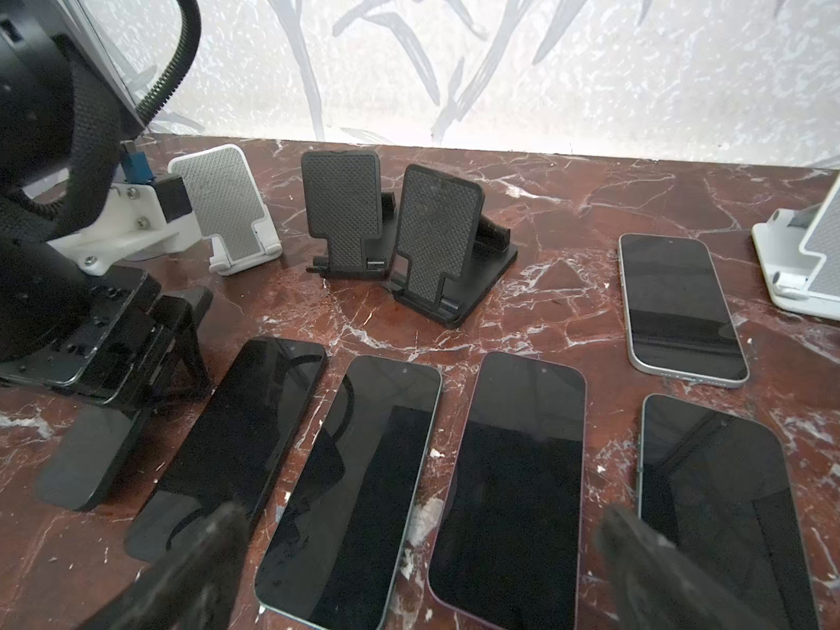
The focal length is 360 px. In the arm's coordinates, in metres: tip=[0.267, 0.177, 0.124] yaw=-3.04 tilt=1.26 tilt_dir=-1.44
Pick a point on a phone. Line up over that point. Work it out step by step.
Phone: at (502, 576)
Where the gripper would land: (438, 601)
Offset right in the picture ≈ 0.032 m
Offset up in the picture ≈ 0.010 m
Picture right, in the arm's axes = (cos(yaw), sin(yaw)) = (cos(-3.04), sin(-3.04)) = (-0.995, -0.101)
Picture up, in the arm's axes = (-sin(yaw), cos(yaw)) = (0.101, -0.995)
Move = offset right · picture right + offset up · picture up = 0.032 · (-0.995, -0.101) + 0.010 · (0.101, -0.995) = (-0.031, -0.013) m
Goal = tip + move = (0.267, 0.177) + (-0.031, -0.013) = (0.236, 0.164) m
Distance to move = √((-0.031)² + (-0.013)²) = 0.034 m
Already lined up (within 0.02 m)? 0.034 ≥ 0.02, so no
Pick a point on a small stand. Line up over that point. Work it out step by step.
Small stand: at (456, 248)
Where the gripper would land: (438, 601)
Offset right in the picture ≈ 0.026 m
Offset up in the picture ≈ 0.188 m
Picture right, in the arm's axes = (cos(yaw), sin(yaw)) = (cos(-3.04), sin(-3.04)) = (-0.995, -0.101)
Picture up, in the arm's axes = (-sin(yaw), cos(yaw)) = (0.101, -0.995)
Move = offset right · picture right + offset up · picture up = 0.026 · (-0.995, -0.101) + 0.188 · (0.101, -0.995) = (-0.007, -0.190) m
Goal = tip + move = (0.267, 0.177) + (-0.007, -0.190) = (0.260, -0.013) m
Distance to move = √((-0.007)² + (-0.190)²) = 0.190 m
Already lined up (within 0.02 m)? 0.190 ≥ 0.02, so no
